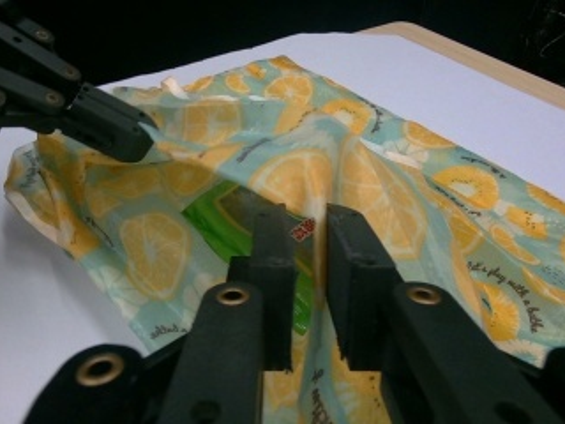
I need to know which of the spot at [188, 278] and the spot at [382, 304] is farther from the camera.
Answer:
spot at [188, 278]
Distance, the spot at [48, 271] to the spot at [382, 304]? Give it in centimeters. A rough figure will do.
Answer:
23
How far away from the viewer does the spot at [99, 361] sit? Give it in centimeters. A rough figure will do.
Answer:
6
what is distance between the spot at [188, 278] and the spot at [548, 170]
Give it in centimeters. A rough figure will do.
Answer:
29
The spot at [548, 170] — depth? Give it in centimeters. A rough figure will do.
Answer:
31
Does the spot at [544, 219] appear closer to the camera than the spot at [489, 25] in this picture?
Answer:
Yes
